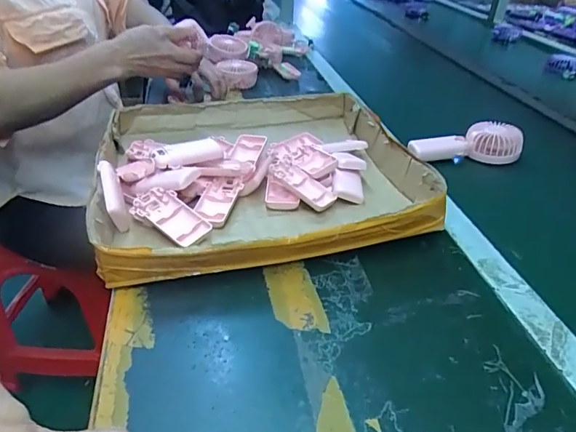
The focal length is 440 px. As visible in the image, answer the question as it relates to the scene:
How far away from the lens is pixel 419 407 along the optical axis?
14.39 inches

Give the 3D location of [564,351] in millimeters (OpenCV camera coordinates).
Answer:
(258, 126, 414)

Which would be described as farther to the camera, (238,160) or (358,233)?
(238,160)

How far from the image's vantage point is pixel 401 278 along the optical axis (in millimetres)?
498

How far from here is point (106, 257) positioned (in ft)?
1.42

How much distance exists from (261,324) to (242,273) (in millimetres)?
71

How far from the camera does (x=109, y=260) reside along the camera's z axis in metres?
0.43

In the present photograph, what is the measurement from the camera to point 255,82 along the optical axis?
103.7 centimetres

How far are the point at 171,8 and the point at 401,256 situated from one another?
1.31 meters

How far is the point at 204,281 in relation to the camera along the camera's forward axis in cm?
47.1

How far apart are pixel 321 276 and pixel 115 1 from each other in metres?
0.83

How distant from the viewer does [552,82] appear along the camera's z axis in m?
1.34

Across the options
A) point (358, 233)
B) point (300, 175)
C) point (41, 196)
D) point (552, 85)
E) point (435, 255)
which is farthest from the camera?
point (552, 85)

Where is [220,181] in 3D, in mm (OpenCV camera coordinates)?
(-92, -47, 608)

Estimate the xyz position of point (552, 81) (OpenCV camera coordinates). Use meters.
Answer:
(0.793, -0.405, 1.333)

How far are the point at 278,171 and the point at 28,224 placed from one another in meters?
0.55

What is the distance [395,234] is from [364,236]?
45 millimetres

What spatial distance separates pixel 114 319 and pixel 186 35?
472 mm

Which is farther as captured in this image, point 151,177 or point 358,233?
point 151,177

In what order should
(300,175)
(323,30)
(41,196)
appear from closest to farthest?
(300,175), (41,196), (323,30)

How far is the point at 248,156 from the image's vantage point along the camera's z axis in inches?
25.86

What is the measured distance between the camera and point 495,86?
1176 millimetres

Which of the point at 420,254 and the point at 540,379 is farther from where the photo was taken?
the point at 420,254
